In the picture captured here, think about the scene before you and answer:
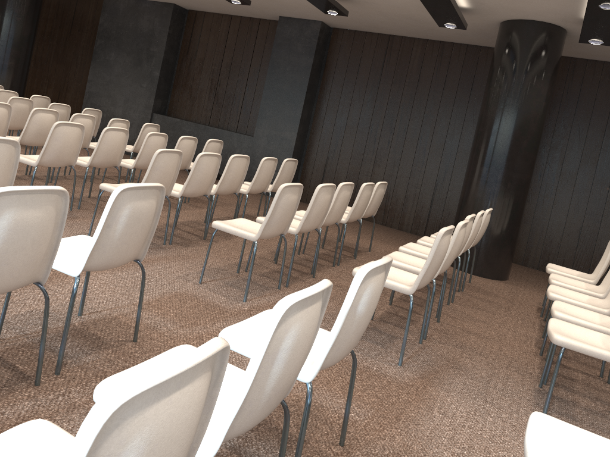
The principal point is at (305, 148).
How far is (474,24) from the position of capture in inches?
275

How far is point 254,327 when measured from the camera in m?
2.20

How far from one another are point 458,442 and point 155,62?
30.4ft

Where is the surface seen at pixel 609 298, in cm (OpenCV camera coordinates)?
(243, 120, 417)

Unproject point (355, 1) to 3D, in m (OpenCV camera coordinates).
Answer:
(0.69, -2.01, 7.16)

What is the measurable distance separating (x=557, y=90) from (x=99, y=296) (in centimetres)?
689

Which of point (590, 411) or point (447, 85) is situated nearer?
point (590, 411)

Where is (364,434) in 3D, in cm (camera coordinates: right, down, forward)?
(27, 132, 241)

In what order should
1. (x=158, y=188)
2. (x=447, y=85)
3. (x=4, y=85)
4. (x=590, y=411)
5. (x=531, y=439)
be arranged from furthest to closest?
(x=4, y=85) → (x=447, y=85) → (x=590, y=411) → (x=158, y=188) → (x=531, y=439)

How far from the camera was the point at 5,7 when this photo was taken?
10376 mm

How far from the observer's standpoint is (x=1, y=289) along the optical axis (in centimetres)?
199

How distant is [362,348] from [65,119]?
616cm

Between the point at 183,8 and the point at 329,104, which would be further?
the point at 183,8

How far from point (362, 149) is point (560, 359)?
20.0ft

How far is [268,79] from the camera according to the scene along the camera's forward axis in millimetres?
9289

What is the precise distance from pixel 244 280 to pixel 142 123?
699 cm

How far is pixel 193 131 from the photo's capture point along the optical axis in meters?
9.97

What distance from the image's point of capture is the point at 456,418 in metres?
2.74

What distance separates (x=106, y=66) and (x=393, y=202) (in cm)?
662

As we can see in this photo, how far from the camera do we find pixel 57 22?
12.2 meters

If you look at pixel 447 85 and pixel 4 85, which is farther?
pixel 4 85

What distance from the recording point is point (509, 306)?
5.26 meters

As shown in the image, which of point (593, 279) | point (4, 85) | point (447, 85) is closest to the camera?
point (593, 279)
